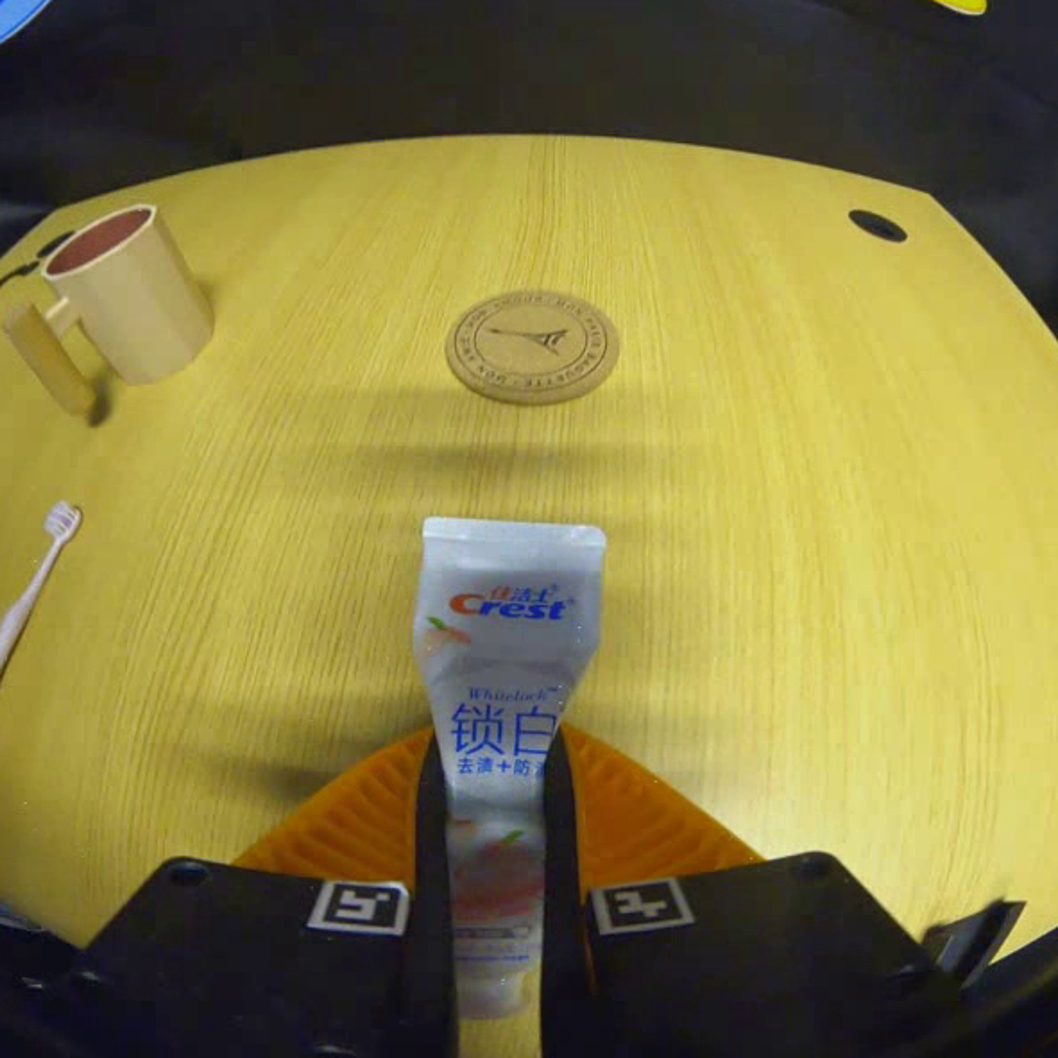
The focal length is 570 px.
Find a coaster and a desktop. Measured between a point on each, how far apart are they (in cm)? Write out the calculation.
Coaster: pixel (532, 346), depth ≈ 30.3 cm
Desktop: pixel (847, 577), depth ≈ 21.0 cm
Difference in the image plane ≈ 18.5 cm
Depth difference = 30.3 - 21.0 = 9.3 cm
Total distance = sqrt(difference in the image plane^2 + depth difference^2) = sqrt(18.5^2 + 9.3^2) = 20.7 cm
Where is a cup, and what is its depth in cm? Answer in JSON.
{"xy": [133, 296], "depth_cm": 26.9}
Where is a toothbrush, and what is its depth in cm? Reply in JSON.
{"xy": [8, 639], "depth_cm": 21.7}
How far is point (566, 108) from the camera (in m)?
0.436
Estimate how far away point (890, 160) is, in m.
0.379
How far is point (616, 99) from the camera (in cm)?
41.4
